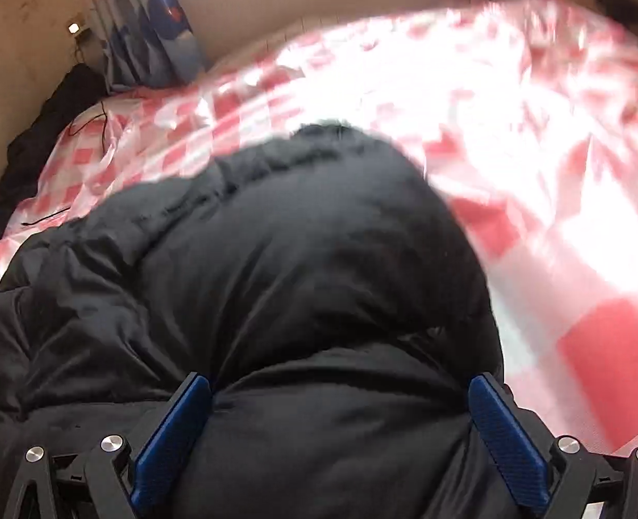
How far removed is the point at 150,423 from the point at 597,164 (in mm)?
304

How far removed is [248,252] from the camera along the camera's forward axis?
0.123 m

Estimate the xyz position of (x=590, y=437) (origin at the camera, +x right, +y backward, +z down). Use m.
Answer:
(0.119, -0.085, 0.076)

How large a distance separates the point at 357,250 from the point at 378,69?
471 millimetres

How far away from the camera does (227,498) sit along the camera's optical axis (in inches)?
2.67

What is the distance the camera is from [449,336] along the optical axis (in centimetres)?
10.7

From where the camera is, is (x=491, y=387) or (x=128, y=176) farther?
(x=128, y=176)

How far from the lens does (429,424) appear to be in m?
0.091

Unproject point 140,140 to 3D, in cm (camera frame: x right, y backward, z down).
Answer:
(-42.0, -62.7, -28.6)

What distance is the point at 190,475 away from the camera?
0.073 m

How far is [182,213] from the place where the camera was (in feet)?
0.509

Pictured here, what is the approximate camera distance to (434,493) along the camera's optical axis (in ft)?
0.236

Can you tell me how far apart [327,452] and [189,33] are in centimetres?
112.0

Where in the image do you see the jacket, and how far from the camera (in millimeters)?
(261, 271), 117 millimeters

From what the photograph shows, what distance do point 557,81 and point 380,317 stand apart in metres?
0.440

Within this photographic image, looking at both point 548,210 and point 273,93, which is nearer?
point 548,210

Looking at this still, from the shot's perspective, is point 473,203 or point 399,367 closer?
point 399,367

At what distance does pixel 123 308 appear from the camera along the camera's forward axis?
12.9 cm
